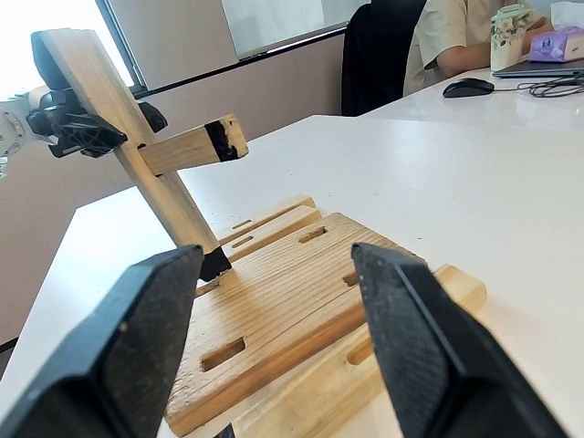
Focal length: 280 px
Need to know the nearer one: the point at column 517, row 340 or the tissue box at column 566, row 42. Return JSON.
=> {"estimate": "point at column 517, row 340"}
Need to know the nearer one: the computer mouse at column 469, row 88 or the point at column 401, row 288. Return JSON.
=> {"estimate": "point at column 401, row 288"}
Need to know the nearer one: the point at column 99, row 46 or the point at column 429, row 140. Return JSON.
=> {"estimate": "point at column 99, row 46"}
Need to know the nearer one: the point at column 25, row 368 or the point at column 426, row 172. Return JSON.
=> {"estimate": "point at column 25, row 368"}
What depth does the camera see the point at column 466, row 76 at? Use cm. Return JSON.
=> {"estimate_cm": 83.1}
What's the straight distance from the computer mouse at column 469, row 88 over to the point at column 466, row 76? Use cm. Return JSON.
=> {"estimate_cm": 23.3}
